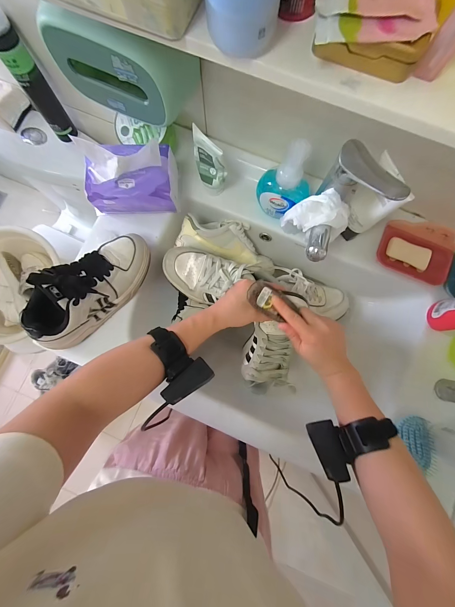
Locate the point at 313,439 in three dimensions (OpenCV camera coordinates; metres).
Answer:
(0.115, 0.182, 0.334)

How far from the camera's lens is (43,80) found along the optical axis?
0.517 m

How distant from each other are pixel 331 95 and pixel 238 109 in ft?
0.980

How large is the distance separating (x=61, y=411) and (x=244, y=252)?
41.8cm

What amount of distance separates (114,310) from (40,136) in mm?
562

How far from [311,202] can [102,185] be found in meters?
0.343

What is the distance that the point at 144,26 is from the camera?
235 mm

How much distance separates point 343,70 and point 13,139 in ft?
2.936

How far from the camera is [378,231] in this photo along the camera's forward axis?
0.518m

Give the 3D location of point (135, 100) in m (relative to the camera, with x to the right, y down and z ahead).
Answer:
(-0.133, -0.293, 0.360)

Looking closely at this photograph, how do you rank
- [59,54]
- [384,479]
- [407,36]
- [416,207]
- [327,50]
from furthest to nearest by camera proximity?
[416,207] > [59,54] > [384,479] > [327,50] > [407,36]

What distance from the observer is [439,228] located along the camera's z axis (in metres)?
0.434

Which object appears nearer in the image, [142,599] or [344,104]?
[142,599]

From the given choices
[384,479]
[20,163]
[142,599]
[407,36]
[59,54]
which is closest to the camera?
[142,599]

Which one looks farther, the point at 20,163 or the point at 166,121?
the point at 20,163

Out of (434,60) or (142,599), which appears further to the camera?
(434,60)

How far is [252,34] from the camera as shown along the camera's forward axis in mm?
219

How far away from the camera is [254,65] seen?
239mm

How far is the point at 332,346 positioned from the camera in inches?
14.21

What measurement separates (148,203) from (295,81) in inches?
11.92

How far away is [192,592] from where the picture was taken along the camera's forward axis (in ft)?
0.603

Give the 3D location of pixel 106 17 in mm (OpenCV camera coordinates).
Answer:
(-119, -280, 244)

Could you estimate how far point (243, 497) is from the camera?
16.21 inches
